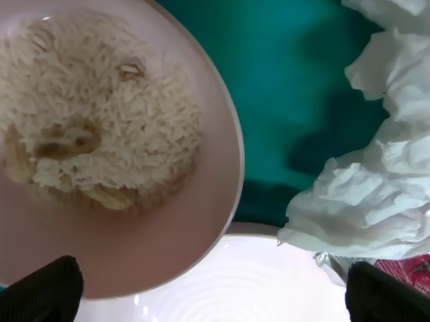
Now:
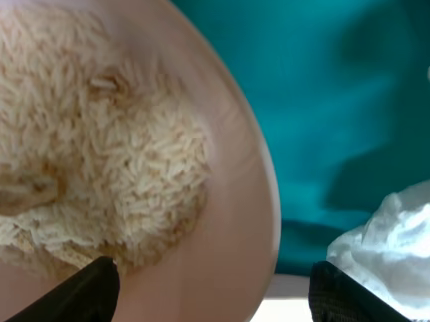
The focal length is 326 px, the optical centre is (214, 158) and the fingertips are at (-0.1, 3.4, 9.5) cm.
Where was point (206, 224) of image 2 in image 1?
[198, 179]
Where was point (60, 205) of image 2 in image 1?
[94, 156]
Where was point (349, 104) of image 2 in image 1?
[306, 93]
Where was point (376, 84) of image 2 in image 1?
[322, 78]
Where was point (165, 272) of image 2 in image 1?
[166, 216]
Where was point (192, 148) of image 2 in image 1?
[191, 119]
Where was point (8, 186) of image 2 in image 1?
[58, 140]
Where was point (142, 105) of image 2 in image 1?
[156, 86]
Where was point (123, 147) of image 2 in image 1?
[141, 116]
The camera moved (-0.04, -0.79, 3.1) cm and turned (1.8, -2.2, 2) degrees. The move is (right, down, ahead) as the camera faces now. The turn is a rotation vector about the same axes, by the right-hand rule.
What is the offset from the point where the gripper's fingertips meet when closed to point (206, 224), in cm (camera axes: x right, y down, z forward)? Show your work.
Match in image 1: (198, 179)
Lens distortion: small
Without the rotation = (198, 179) rotated by (-1.8, 2.2, -2) degrees = (211, 190)
Shift in y = 190 - 224 = -34 px
Pixels from centre = 190 - 158 = 32 px
Depth = (focal length * move down - pixels from centre * move ahead) / shift = (326 * (-0.79) - 32 * 3.1) / (-34) = (-257.54 - 99.2) / (-34) = -356.74 / (-34) = 10.5 cm
Right of the camera = (x - centre x) * depth / focal length = (206 - 214) * 10.5 / 326 = -0.3 cm
Down from the camera = (y - centre y) * depth / focal length = (224 - 158) * 10.5 / 326 = 2.1 cm
From the fingertips = (right, down, depth) - fingertips = (-0.3, 2.1, 10.5) - (-0.1, 3.4, 9.5) = (-0.2, -1.3, 1.0) cm
Would closing now pinch that exact spot? maybe
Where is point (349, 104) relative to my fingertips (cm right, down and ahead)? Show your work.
Match in image 1: (306, 93)
Lens distortion: small
Without the rotation = (306, 93) rotated by (-1.8, 2.2, -2) degrees = (317, 100)
Shift in x = 317 - 349 = -32 px
Pixels from centre = 317 - 214 = 103 px
Depth = (focal length * move right - pixels from centre * move ahead) / shift = (326 * (-0.04) - 103 * 3.1) / (-32) = (-13.04 - 319.3) / (-32) = -332.34 / (-32) = 10.4 cm
Right of the camera = (x - centre x) * depth / focal length = (349 - 214) * 10.4 / 326 = 4.3 cm
Down from the camera = (y - centre y) * depth / focal length = (104 - 158) * 10.4 / 326 = -1.7 cm
From the fingertips = (right, down, depth) - fingertips = (4.3, -1.7, 10.4) - (-0.1, 3.4, 9.5) = (4.4, -5.1, 0.9) cm
Would closing now pinch that exact spot? no
